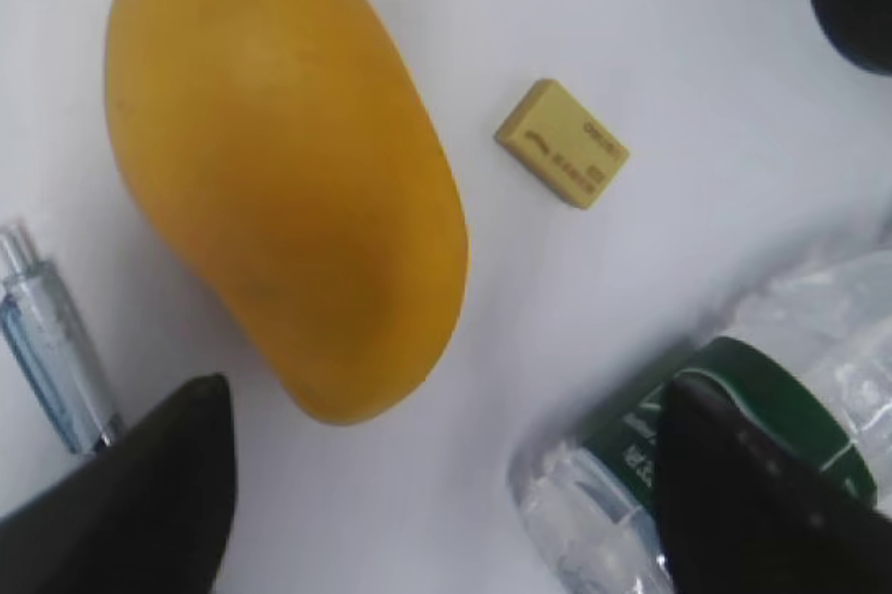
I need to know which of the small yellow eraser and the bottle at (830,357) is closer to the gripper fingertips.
the small yellow eraser
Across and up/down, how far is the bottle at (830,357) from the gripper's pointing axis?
right by 0.105 m / down by 0.039 m
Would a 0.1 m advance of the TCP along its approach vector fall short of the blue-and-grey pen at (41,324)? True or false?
false
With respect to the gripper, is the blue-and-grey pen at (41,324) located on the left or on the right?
left
